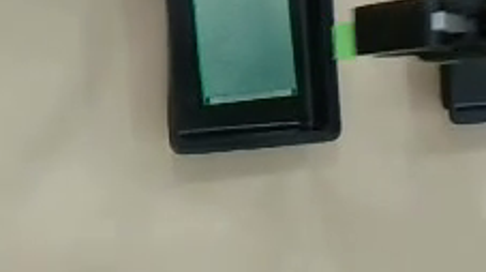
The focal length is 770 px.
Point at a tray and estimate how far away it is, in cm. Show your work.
Position in the image: (176, 35)
Edges: (167, 26), (333, 18)
Span in pixels = sqrt((333 - 167)^2 + (26 - 18)^2) = 166 px
Physical span ≈ 13.1 cm
Depth = focal length * physical span / span in pixels = 770 * 13.1 / 166 = 60.8 cm
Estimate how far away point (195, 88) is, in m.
0.587
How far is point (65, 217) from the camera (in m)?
0.557
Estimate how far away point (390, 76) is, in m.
0.654
